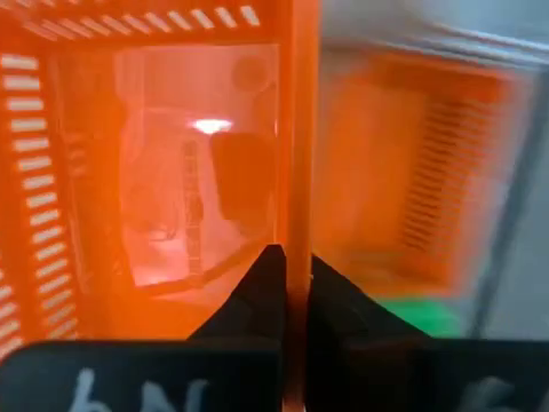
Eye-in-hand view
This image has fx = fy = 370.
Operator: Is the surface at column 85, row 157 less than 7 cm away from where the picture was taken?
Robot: no
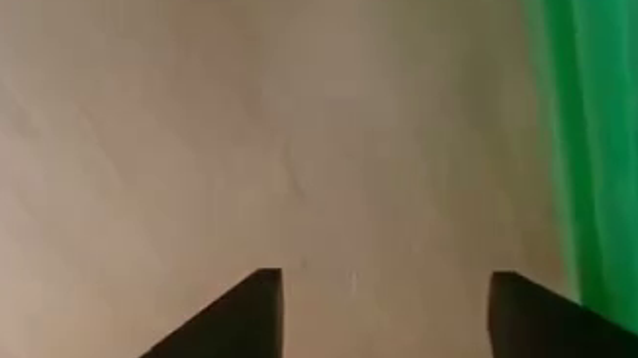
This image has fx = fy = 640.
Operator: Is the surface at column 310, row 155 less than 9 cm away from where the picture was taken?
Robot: no
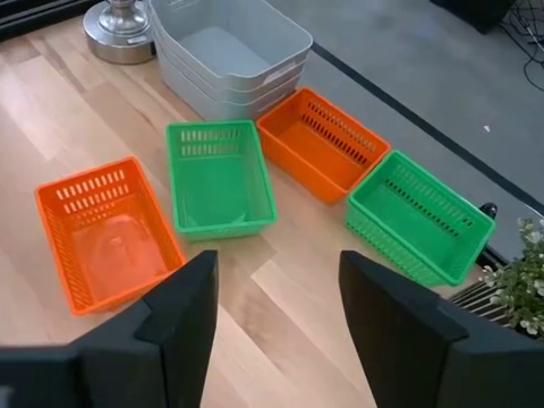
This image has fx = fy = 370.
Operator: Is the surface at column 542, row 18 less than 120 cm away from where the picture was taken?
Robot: no
